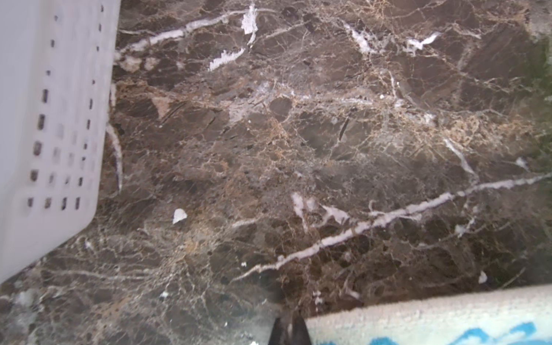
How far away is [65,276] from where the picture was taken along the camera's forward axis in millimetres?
171

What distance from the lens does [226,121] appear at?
184mm

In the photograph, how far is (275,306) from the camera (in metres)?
0.171

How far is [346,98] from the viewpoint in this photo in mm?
188

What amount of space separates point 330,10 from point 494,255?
216mm

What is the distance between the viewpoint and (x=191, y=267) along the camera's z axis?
173mm

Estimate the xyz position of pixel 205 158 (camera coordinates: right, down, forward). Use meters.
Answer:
(-0.050, -0.009, 0.181)

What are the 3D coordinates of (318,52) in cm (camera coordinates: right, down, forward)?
(3.2, -8.4, 19.1)

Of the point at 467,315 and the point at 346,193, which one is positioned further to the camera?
the point at 346,193

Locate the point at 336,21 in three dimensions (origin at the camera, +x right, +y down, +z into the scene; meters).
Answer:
(0.046, -0.107, 0.194)

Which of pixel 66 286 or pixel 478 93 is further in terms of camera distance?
pixel 478 93

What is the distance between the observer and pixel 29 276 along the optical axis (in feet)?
0.558

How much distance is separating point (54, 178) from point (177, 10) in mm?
137

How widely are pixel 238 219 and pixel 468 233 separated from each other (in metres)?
0.174

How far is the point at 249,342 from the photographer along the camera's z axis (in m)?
0.168

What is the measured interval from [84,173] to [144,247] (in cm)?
5.7

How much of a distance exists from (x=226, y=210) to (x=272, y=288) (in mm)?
62

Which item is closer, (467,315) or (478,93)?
(467,315)

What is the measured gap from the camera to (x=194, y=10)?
192mm

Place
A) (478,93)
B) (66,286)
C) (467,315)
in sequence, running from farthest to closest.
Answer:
(478,93) > (66,286) > (467,315)

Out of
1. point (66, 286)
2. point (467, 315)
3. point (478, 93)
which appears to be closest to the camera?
point (467, 315)

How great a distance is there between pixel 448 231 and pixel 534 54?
15.3cm

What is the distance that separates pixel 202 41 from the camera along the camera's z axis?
7.49 inches
